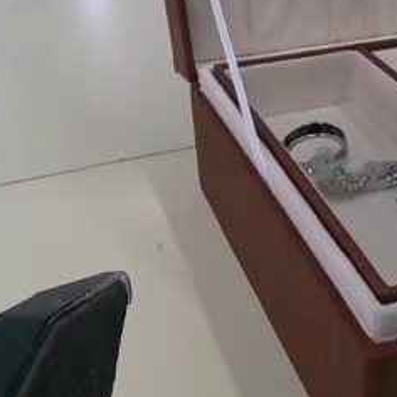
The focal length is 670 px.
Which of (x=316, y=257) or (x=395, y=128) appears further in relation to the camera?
(x=395, y=128)

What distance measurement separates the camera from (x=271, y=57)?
0.957ft

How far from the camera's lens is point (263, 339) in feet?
0.72

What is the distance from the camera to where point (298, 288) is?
0.605 ft

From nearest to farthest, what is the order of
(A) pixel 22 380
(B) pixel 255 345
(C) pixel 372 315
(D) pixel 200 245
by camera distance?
(A) pixel 22 380 → (C) pixel 372 315 → (B) pixel 255 345 → (D) pixel 200 245

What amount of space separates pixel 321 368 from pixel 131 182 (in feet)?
0.56

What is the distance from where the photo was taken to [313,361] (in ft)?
0.61

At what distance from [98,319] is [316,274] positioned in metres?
0.09

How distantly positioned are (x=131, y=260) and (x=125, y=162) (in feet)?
0.28

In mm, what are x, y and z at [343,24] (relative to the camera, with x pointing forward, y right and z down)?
(319, 71, -84)

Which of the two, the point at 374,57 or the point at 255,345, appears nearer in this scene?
the point at 255,345

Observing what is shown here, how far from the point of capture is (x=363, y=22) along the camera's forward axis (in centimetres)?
32.1

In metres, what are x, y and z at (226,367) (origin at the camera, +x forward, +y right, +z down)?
(0.214, 0.009, 0.054)

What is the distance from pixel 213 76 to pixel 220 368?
12.0cm

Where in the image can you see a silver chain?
(394,183)

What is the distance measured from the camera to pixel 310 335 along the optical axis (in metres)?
0.18

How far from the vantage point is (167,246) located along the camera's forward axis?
278 mm

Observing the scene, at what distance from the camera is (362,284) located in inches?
5.91
